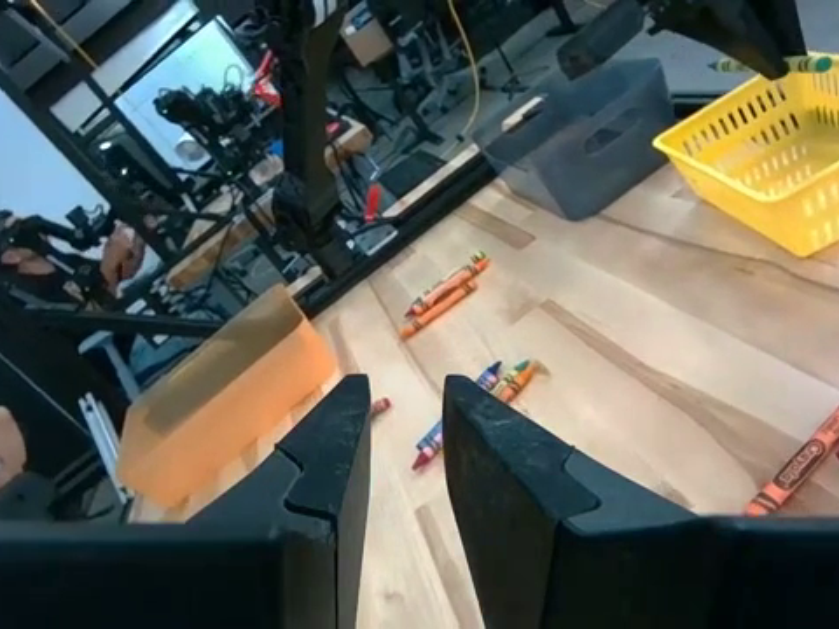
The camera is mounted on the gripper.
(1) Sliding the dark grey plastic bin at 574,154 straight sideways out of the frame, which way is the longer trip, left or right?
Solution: left
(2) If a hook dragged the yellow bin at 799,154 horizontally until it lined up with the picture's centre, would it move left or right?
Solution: left
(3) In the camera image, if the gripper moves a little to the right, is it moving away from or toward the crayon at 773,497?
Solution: toward
